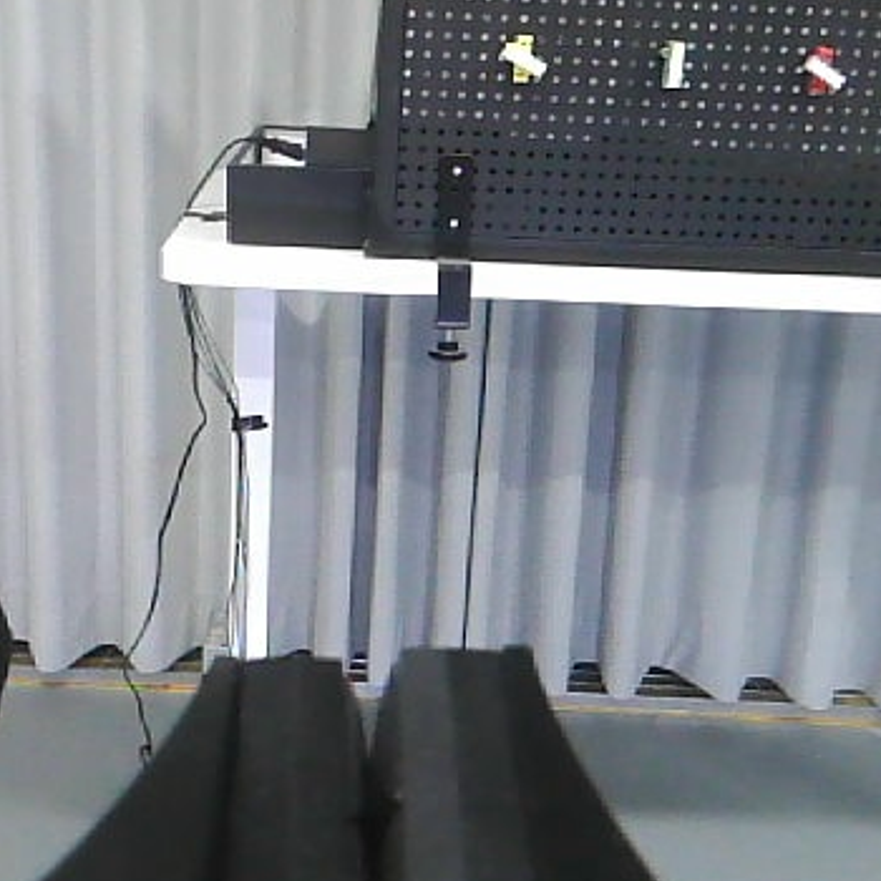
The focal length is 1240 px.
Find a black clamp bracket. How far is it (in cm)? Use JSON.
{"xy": [456, 172], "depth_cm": 106.7}
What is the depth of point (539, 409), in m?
1.879
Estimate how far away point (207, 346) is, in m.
1.757
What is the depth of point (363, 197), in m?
1.107
